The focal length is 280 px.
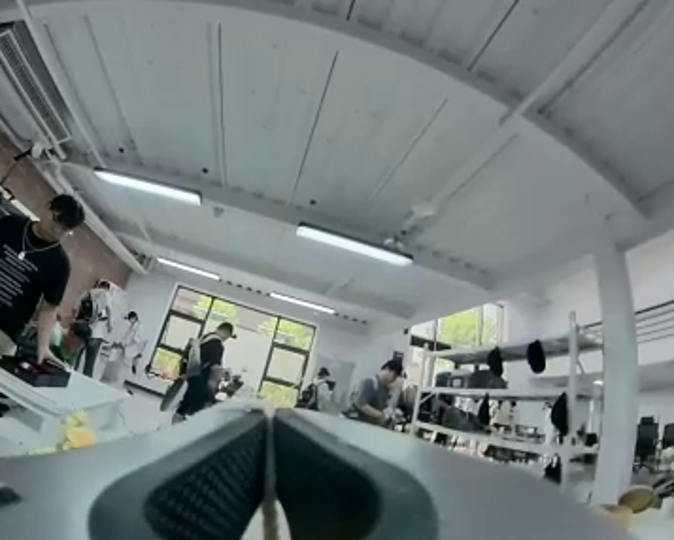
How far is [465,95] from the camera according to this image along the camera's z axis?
139.3cm

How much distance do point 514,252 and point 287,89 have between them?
280.3 cm

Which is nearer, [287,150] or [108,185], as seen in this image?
[287,150]

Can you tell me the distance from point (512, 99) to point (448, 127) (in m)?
0.468

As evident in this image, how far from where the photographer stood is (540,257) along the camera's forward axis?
9.551ft

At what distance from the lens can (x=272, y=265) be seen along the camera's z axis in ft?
15.273

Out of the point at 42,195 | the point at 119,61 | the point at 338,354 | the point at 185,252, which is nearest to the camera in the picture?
the point at 119,61

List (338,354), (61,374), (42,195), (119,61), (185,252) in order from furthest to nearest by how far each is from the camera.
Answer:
(338,354) → (185,252) → (42,195) → (119,61) → (61,374)

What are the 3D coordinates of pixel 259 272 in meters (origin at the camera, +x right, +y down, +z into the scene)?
(-1.283, 0.049, 4.607)

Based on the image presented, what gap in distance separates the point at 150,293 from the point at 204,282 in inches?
42.96

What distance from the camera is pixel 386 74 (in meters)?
1.557

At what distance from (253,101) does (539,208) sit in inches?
99.67

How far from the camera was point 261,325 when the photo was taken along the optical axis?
16.404 feet

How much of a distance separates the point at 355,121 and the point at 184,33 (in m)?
1.319

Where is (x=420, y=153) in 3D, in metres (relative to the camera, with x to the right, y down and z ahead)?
(0.651, -0.875, 2.098)

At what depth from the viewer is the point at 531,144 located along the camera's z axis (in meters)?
1.773

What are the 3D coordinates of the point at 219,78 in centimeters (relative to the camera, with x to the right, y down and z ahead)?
(-77.4, -137.2, 166.5)

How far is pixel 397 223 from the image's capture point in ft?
9.875

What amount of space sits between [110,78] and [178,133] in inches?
30.51

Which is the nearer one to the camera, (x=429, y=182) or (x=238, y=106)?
(x=238, y=106)

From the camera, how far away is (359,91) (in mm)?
1696

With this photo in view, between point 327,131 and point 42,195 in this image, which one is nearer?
point 327,131

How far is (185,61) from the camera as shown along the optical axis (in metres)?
1.532
